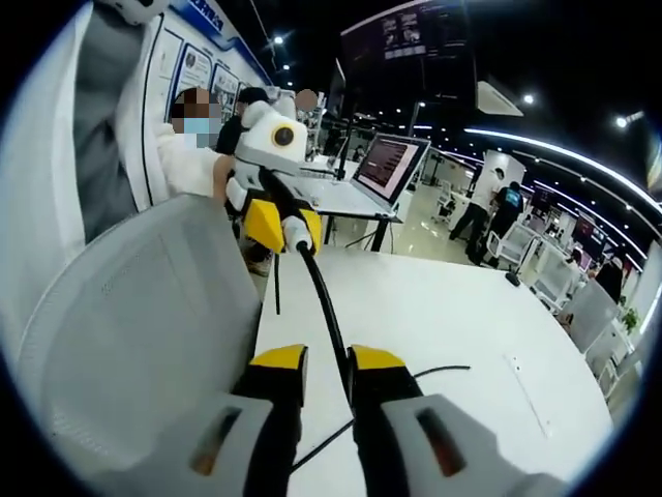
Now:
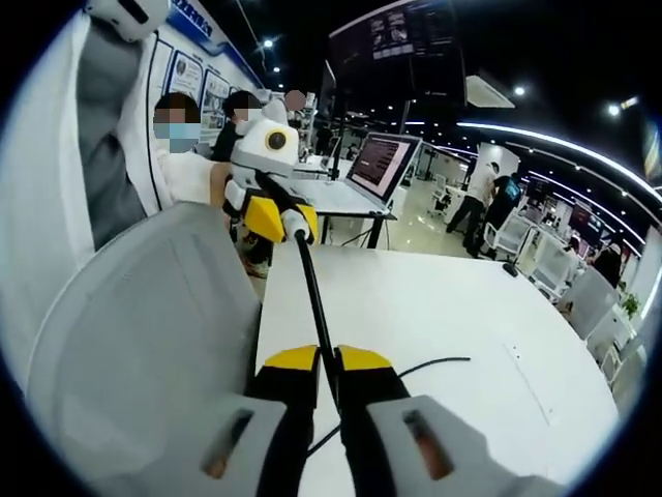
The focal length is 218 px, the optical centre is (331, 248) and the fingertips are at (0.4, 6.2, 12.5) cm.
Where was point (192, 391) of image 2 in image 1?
[186, 390]
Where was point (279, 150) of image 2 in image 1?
[286, 147]
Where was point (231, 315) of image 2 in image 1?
[230, 313]
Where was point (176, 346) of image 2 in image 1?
[171, 343]
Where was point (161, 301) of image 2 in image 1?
[157, 295]
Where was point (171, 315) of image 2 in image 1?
[166, 310]
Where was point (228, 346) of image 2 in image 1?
[226, 345]
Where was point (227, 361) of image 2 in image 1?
[224, 361]
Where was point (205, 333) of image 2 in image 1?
[201, 331]
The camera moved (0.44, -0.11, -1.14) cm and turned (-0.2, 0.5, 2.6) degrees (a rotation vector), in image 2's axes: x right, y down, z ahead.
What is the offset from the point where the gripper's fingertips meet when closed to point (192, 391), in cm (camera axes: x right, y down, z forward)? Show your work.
In image 1: (186, 390)
Lens distortion: too large to triangulate
Depth ≈ 18.6 cm
Right of the camera ≈ -17.3 cm
Down from the camera ≈ 17.8 cm
Offset = (right, down, depth) - fingertips = (-17.3, 17.8, 18.6) - (0.4, 6.2, 12.5) = (-17.7, 11.6, 6.1) cm
Would the fingertips close on that exact spot? no
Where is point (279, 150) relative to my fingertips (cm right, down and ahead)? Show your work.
In image 1: (286, 147)
Lens distortion: small
Without the rotation = (286, 147) rotated by (0.2, -0.5, -2.6) degrees = (279, 148)
Parallax in y = 148 - 150 = -2 px, too small to triangulate
Depth ≈ 22.1 cm
Right of the camera ≈ -5.8 cm
Down from the camera ≈ -11.0 cm
Offset = (right, down, depth) - fingertips = (-5.8, -11.0, 22.1) - (0.4, 6.2, 12.5) = (-6.2, -17.2, 9.6) cm
Would the fingertips close on that exact spot? no
